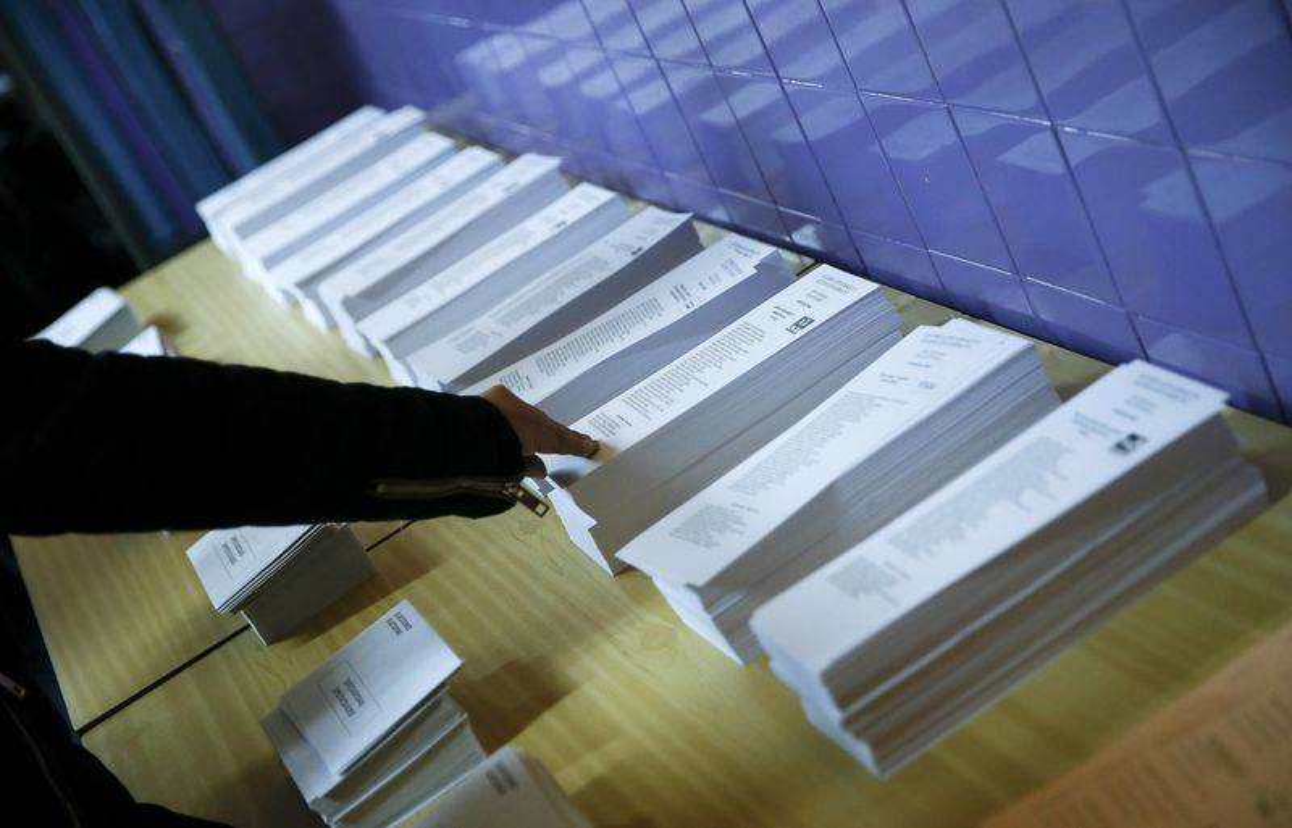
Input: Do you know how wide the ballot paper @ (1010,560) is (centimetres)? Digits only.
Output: 9.8
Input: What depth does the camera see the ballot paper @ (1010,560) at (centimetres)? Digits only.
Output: 100.1
